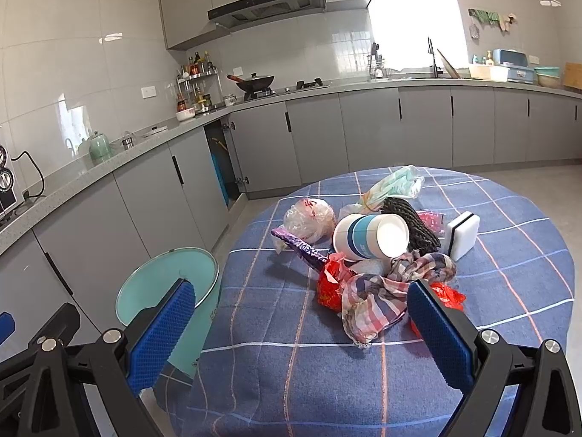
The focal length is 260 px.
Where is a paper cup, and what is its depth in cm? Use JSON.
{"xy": [370, 237], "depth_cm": 29.7}
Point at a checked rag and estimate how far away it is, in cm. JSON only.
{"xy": [385, 291], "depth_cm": 27.5}
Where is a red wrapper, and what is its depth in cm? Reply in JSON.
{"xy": [330, 286], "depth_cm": 28.0}
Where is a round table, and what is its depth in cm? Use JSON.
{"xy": [513, 269], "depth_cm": 26.7}
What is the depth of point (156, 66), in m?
1.707
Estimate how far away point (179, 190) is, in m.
1.193
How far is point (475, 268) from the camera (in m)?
0.297
